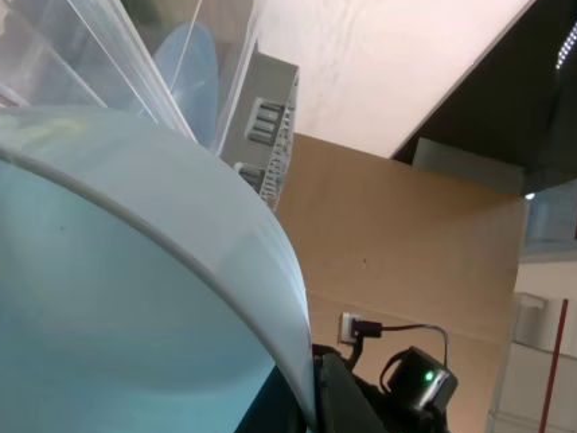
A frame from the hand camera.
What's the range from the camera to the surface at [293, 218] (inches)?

46.2 in.

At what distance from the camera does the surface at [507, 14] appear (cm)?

56.6 cm.

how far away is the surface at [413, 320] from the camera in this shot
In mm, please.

1129 mm.

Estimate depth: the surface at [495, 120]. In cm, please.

88.5 cm.

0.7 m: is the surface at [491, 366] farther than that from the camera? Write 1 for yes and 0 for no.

1

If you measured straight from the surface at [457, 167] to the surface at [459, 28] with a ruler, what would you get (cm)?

61.2 cm.

